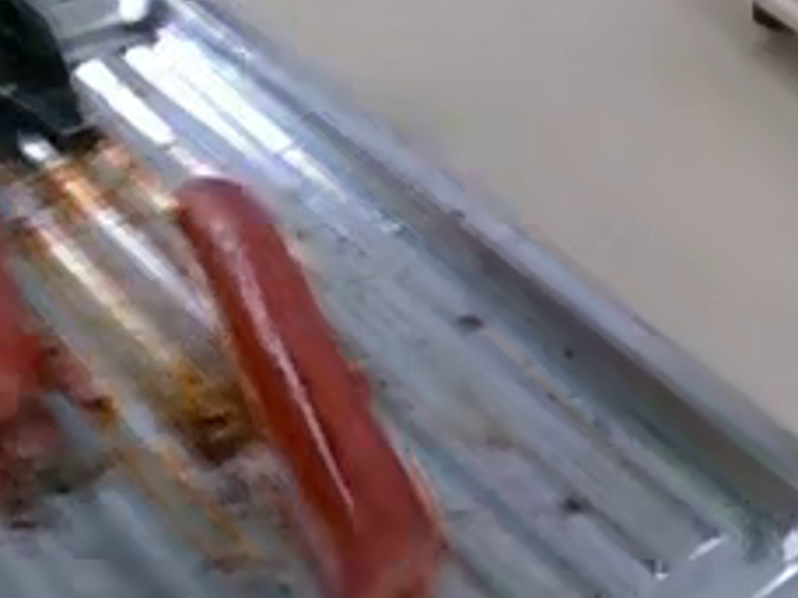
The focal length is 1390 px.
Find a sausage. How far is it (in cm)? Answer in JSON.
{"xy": [365, 512], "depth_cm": 23.2}
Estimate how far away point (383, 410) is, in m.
0.276
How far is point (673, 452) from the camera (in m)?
0.277
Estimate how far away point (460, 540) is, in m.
0.255
